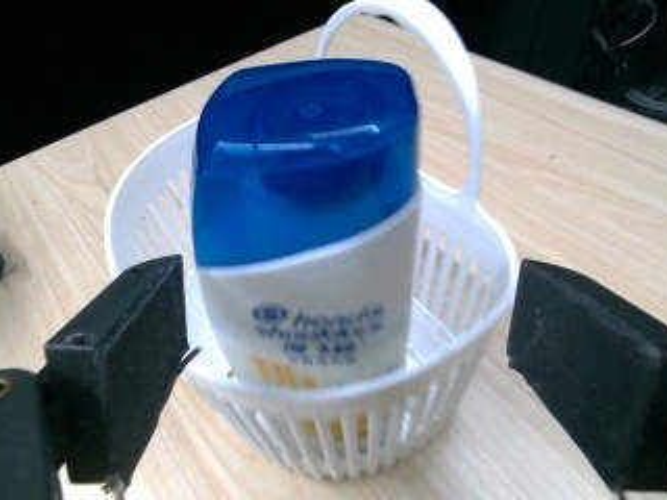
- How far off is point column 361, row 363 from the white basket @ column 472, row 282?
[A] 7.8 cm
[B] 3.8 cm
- A
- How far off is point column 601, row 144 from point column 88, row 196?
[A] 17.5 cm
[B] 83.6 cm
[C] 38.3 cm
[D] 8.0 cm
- C
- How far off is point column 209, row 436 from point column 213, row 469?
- 1.6 cm
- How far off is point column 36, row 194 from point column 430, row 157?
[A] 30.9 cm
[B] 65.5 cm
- A
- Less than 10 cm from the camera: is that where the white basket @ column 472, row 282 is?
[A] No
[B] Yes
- A
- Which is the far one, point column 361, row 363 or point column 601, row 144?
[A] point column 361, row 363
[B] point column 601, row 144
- B
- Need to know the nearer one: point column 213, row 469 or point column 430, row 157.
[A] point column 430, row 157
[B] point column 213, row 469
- B
